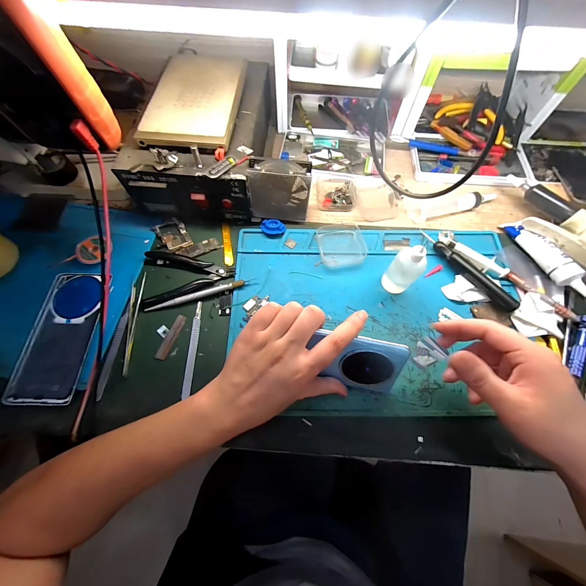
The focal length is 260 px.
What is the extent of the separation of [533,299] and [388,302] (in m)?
0.183

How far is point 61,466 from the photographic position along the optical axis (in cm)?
23.4

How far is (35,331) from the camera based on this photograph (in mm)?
325

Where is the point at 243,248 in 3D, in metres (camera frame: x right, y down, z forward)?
(-0.071, -0.064, 0.375)

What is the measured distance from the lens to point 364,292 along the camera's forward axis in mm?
352

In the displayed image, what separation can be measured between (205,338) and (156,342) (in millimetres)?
59

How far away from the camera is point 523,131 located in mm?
448

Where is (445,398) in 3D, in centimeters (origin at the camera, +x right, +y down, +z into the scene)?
(17.3, 12.0, 29.6)

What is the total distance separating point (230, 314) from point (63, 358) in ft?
0.739

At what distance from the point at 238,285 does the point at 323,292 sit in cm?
11.5

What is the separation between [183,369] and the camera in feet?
1.011

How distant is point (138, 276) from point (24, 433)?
1.055 meters

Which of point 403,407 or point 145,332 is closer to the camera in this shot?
point 403,407

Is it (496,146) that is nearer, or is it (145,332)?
(145,332)

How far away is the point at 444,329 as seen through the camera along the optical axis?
0.854 feet

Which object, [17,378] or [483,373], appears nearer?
[483,373]

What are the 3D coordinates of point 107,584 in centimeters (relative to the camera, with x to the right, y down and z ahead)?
(-56.1, 88.1, 78.9)

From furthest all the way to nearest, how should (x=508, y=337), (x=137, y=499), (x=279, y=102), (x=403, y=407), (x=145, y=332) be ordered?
(x=137, y=499) > (x=279, y=102) > (x=145, y=332) > (x=403, y=407) > (x=508, y=337)

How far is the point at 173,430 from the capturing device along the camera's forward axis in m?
0.235

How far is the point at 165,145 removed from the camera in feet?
1.052

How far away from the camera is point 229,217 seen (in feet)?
1.275

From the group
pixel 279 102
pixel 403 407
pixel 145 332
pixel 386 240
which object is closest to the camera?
pixel 403 407

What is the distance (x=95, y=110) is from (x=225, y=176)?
128 mm
